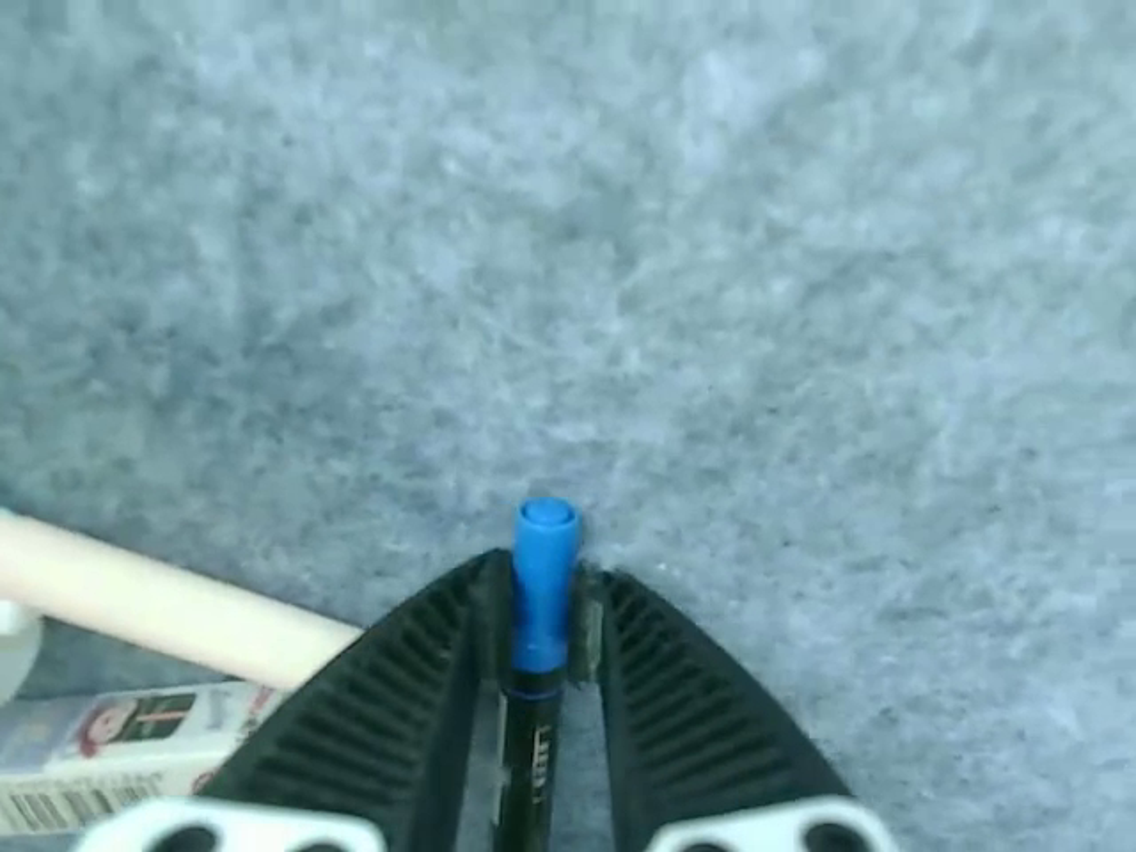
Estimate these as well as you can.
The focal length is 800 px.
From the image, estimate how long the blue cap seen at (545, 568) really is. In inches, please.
1.0 in.
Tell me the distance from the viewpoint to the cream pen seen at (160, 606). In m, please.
The cream pen seen at (160, 606) sits about 0.116 m away.
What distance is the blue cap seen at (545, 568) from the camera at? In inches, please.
Maybe 4.4 in.
